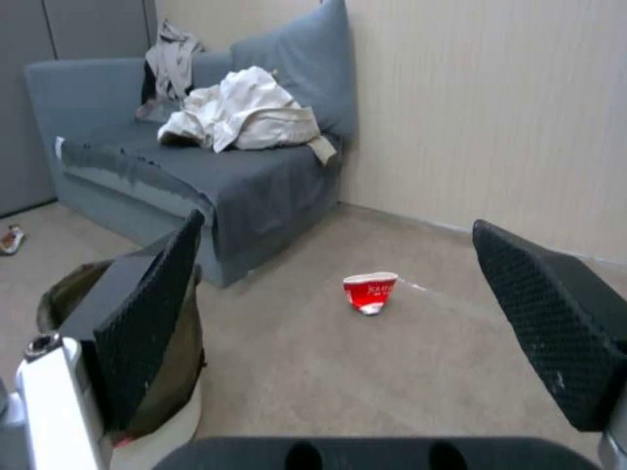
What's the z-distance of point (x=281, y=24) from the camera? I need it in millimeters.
1558

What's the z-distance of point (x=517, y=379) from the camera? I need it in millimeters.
716

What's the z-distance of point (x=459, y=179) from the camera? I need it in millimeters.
1283

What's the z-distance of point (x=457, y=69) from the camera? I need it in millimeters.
1187

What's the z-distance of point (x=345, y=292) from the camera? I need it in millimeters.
1017

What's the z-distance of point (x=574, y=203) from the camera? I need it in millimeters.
1102

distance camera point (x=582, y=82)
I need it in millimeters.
1012

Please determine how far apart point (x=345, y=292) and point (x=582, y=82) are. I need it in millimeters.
909

